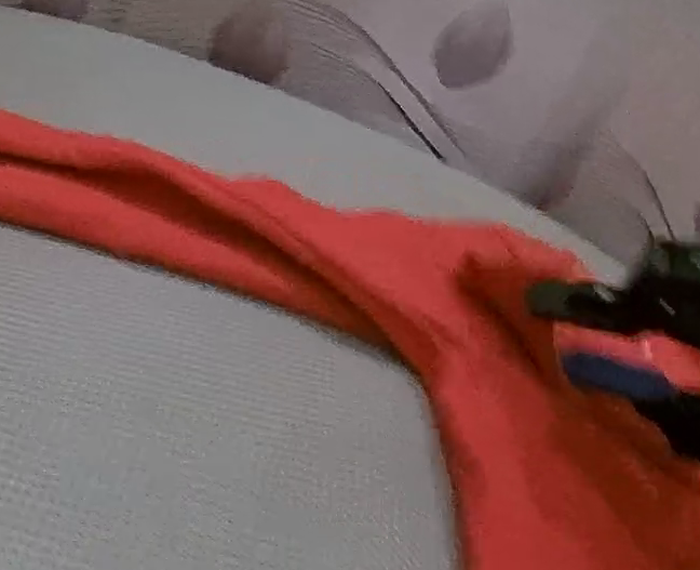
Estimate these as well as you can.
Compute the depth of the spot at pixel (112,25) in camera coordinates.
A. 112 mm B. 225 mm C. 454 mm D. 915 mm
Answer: C
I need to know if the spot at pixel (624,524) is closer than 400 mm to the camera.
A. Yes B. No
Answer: A
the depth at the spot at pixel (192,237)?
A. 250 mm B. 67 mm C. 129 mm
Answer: A
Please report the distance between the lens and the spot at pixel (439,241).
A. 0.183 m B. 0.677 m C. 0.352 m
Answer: C
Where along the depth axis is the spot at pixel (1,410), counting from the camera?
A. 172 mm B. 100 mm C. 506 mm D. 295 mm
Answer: A
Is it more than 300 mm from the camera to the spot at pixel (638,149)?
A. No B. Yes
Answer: B
